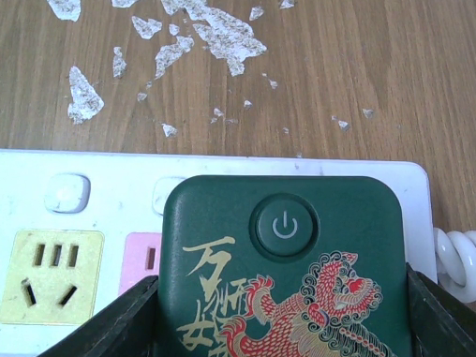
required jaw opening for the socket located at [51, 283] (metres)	0.033
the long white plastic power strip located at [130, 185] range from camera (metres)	0.145
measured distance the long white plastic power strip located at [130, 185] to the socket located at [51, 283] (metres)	0.045
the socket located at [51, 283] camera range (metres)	0.133
